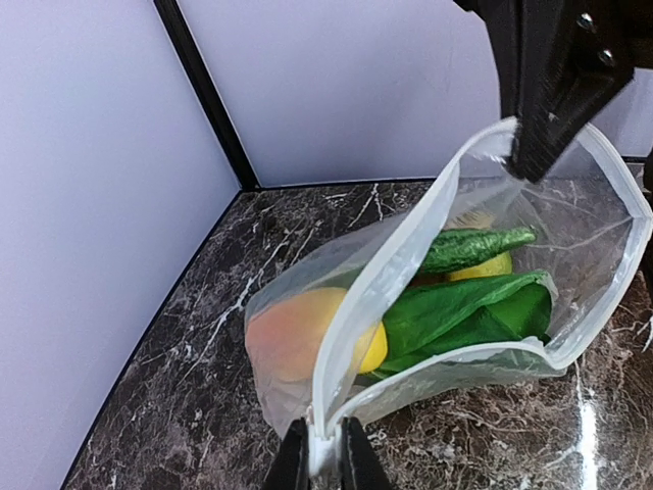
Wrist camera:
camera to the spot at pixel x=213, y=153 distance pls Approximately 27.5 inches
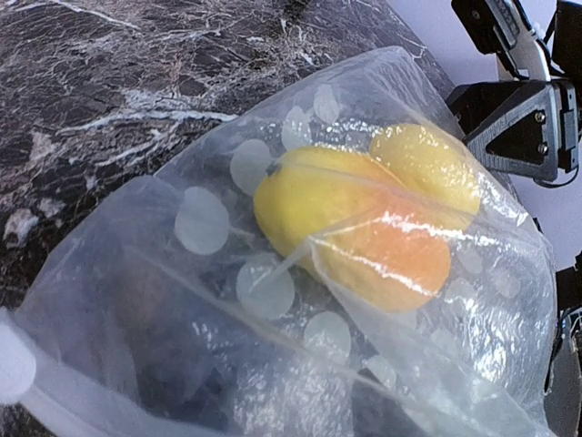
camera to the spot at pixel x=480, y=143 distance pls Approximately 6.1 inches
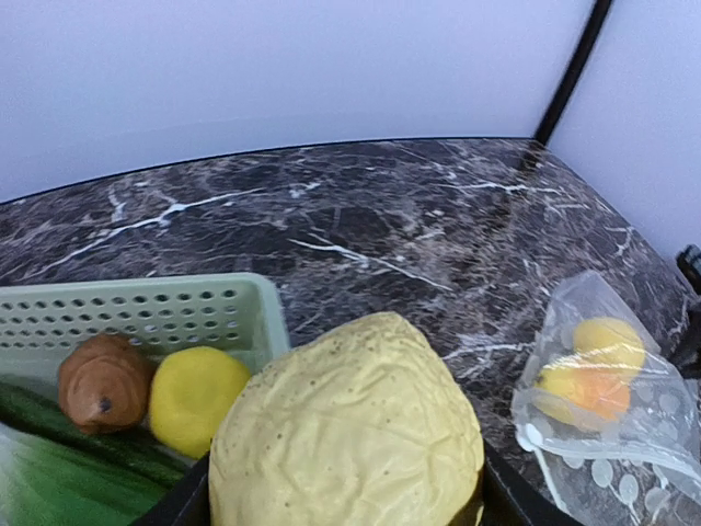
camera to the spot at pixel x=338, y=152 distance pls Approximately 20.1 inches
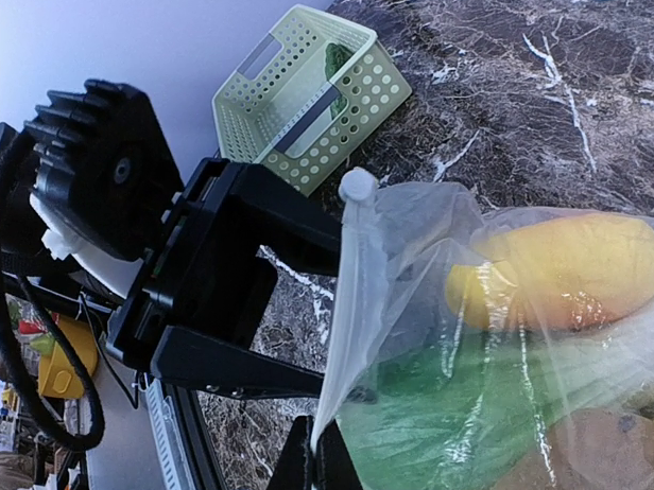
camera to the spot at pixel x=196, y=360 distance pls Approximately 4.5 inches
